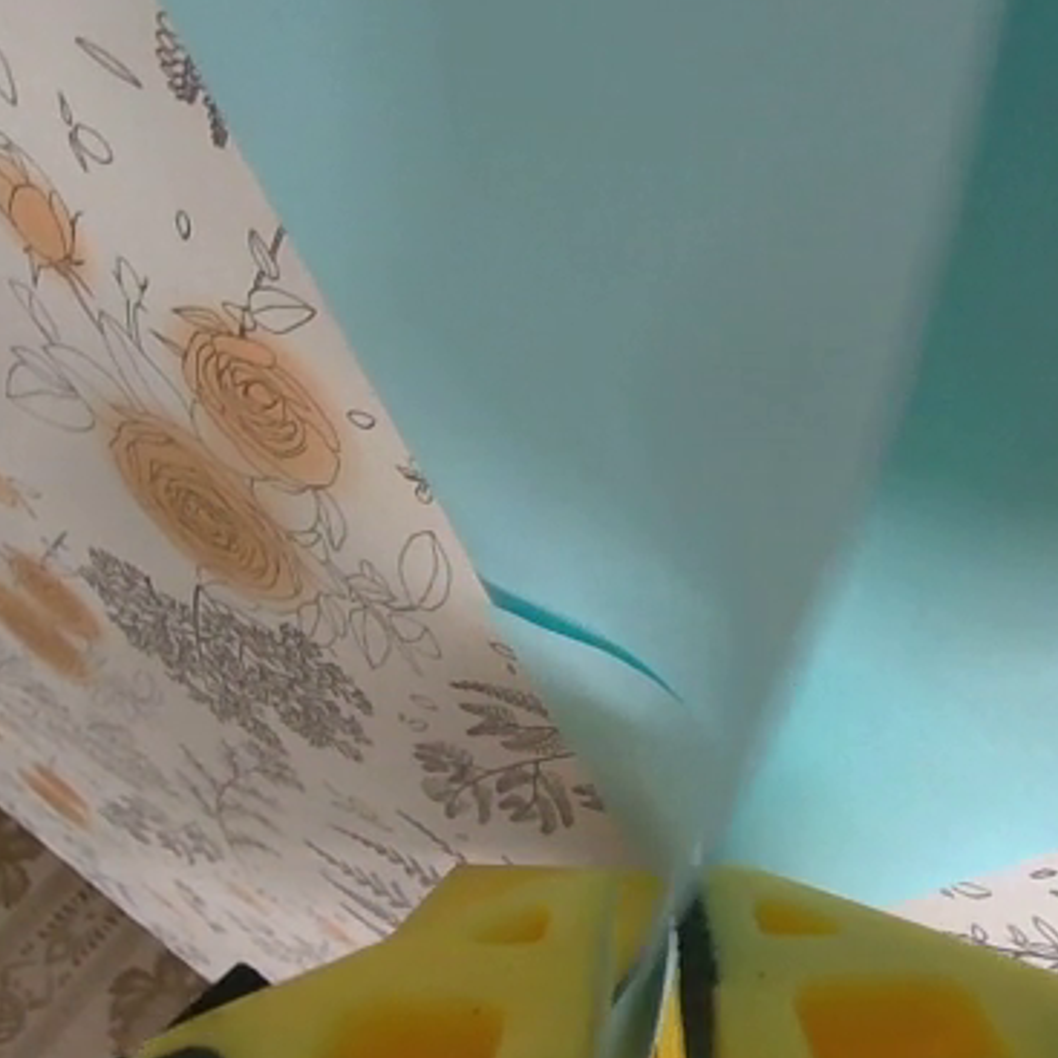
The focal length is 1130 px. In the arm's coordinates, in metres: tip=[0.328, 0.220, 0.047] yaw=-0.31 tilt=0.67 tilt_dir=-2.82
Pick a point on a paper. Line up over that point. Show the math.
Paper: at (860, 229)
Going straight down, the gripper lands at: (831, 624)
Error right in the picture ≈ -0.004 m
Error up in the picture ≈ 0.045 m
Picture right, in the arm's axes = (cos(yaw), sin(yaw)) = (cos(-0.31), sin(-0.31)) = (0.952, -0.305)
Picture up, in the arm's axes = (-sin(yaw), cos(yaw)) = (0.305, 0.952)
Move = error right × picture right + error up × picture up = -0.004 × (0.952, -0.305) + 0.045 × (0.305, 0.952) = (0.010, 0.044) m
Target = tip + move = (0.328, 0.220) + (0.010, 0.044) = (0.338, 0.264) m
Length of the move = √(0.010² + 0.044²) = 0.045 m
Lined up to begin with (within 0.02 m)? 0.045 ≥ 0.02, so no
